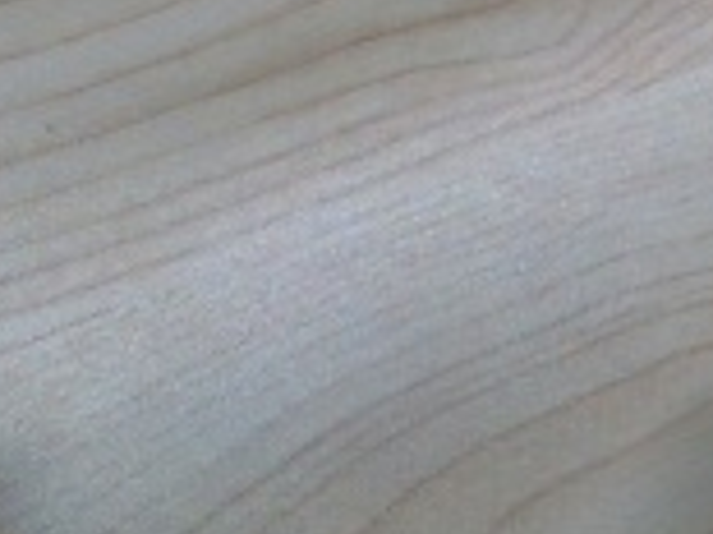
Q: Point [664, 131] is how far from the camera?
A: Around 13.4 centimeters.
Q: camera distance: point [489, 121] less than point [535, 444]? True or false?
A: false
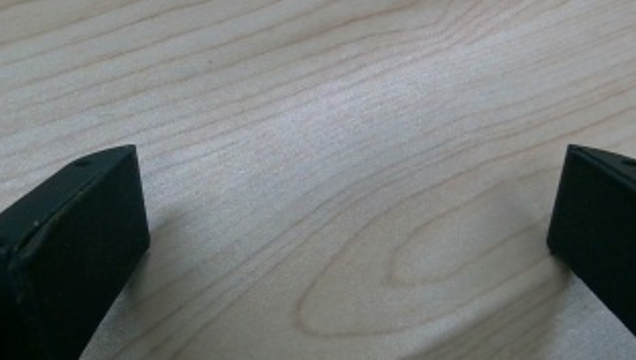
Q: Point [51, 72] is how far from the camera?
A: Around 12.4 centimeters.
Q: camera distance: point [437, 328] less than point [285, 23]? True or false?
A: true
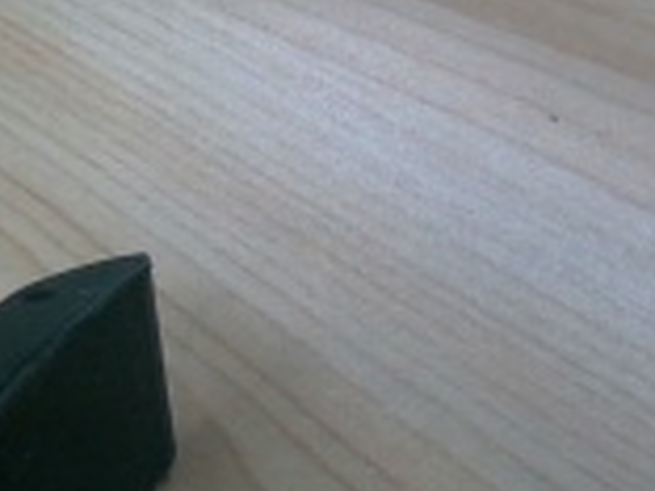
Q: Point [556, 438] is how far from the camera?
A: Around 8.0 centimeters.
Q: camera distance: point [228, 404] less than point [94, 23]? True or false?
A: true
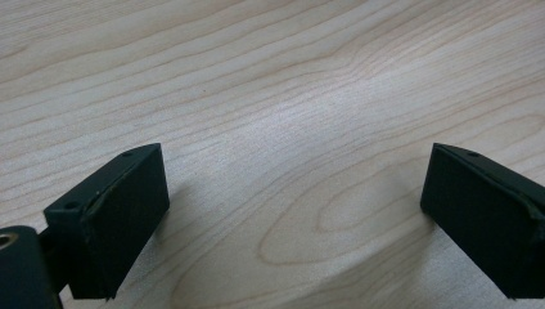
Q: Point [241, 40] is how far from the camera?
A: Around 14.0 centimeters.
